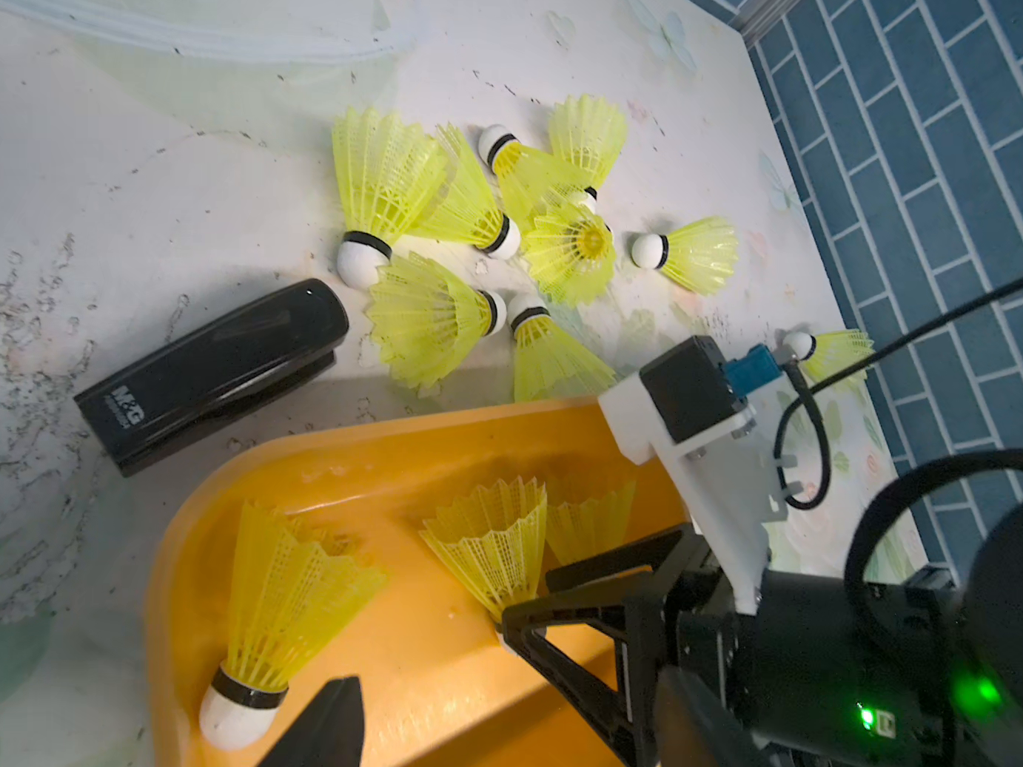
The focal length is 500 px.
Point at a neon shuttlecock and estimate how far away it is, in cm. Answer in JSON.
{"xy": [388, 161], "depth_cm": 25.4}
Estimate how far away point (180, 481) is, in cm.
21.0
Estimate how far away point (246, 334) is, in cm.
20.0
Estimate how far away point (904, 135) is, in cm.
58.6
